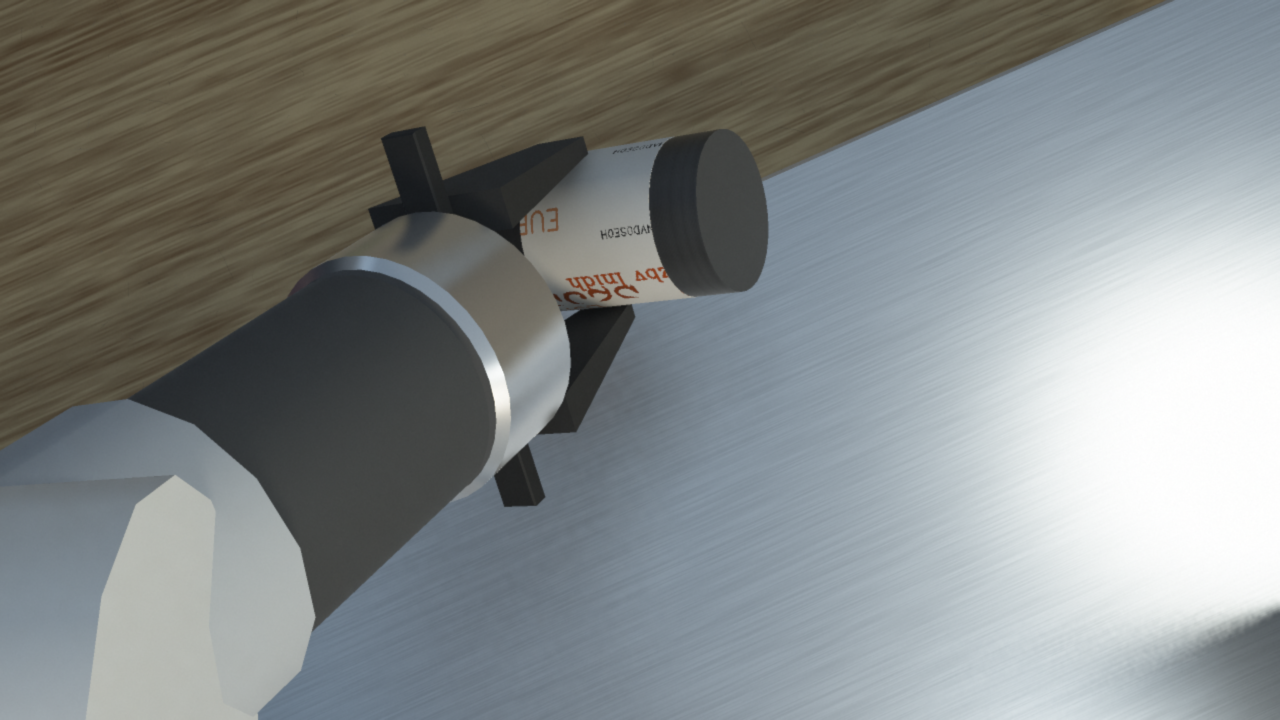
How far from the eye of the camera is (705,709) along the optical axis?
0.673 meters

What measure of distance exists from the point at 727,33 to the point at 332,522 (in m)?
1.208

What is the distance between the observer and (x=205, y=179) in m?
1.446

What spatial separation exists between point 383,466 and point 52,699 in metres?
0.117

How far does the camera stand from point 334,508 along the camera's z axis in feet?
1.006

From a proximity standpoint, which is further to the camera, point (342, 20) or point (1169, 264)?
point (342, 20)

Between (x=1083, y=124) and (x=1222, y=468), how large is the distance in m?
0.168

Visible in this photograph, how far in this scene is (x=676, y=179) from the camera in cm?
42.3

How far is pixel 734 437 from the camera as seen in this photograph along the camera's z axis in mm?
683

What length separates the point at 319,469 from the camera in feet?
1.003

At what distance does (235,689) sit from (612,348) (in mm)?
191

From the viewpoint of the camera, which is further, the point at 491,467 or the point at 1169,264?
the point at 1169,264

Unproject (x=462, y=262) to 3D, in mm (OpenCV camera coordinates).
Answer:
(-43, -24, 365)

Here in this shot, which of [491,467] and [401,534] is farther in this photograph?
[491,467]

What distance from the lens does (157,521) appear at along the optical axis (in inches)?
9.64

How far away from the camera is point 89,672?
0.212 meters

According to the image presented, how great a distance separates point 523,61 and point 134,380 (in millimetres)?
477

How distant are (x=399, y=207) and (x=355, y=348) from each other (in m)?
0.080

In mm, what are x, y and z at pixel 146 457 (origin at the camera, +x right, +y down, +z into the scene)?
(-91, 18, 278)

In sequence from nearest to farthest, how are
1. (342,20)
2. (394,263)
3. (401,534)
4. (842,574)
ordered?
(401,534) < (394,263) < (842,574) < (342,20)

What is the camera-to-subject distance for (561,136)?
4.747ft

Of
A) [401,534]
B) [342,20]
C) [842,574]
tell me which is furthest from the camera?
[342,20]

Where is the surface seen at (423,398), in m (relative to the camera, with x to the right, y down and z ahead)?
(-0.048, 0.009, 0.336)
